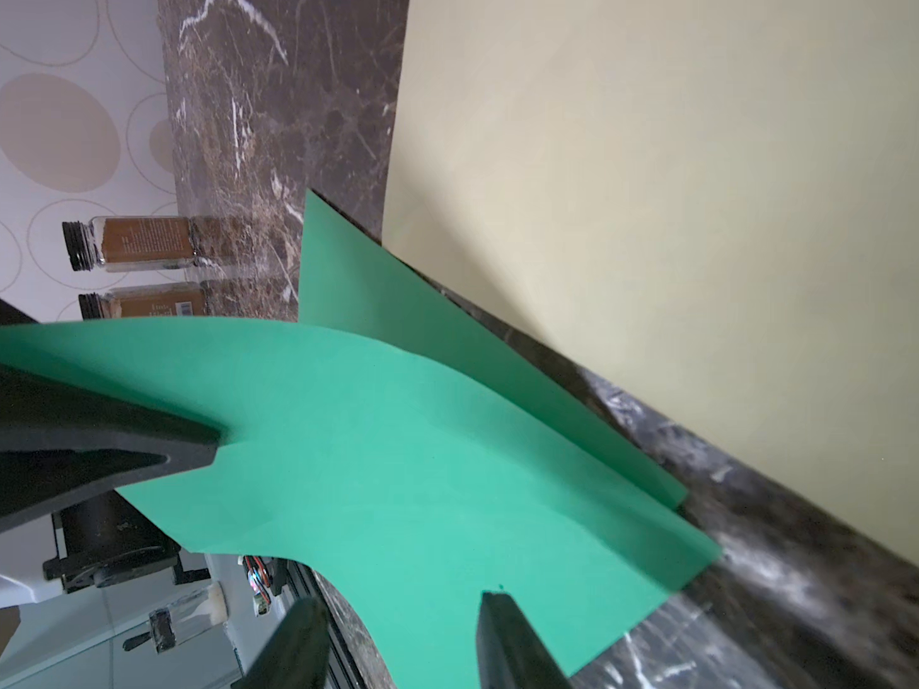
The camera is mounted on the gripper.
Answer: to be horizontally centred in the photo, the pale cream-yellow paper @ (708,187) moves left.
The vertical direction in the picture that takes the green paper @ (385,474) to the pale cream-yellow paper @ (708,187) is up.
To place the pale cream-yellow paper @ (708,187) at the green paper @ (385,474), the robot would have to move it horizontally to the left in the image.
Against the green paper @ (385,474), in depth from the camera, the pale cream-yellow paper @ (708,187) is closer.
